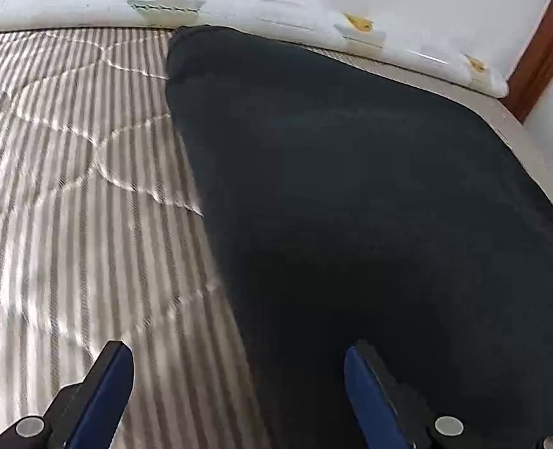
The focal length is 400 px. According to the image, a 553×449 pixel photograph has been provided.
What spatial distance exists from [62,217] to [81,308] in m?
0.060

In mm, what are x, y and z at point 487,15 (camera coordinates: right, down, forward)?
(363, -353, 532)

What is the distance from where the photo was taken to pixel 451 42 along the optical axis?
1.837 feet

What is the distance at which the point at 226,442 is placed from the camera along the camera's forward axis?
149 mm

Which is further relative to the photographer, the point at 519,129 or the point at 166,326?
the point at 519,129

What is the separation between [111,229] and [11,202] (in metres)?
0.066

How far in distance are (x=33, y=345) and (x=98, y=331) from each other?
3.3 cm

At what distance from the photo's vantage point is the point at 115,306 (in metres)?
0.175

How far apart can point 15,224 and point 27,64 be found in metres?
0.191

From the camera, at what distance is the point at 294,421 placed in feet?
0.331

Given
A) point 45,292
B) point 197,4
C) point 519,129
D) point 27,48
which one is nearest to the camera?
point 45,292

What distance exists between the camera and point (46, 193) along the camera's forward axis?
20.4 centimetres

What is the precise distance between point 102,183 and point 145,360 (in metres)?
0.115

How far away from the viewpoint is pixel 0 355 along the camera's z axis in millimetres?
139

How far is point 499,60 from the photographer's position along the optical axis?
0.613 metres

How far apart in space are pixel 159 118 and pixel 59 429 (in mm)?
248

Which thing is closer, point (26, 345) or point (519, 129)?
point (26, 345)

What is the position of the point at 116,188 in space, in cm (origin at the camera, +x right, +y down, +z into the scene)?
(-9.5, -2.2, 22.2)

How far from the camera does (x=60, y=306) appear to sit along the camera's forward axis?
0.165 metres

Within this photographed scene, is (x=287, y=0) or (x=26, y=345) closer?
(x=26, y=345)

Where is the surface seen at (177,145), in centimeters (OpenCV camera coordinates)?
(-6.7, -5.4, 26.2)

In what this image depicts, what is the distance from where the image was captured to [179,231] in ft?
0.706

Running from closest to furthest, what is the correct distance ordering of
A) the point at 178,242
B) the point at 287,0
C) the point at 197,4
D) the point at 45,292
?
1. the point at 45,292
2. the point at 178,242
3. the point at 197,4
4. the point at 287,0
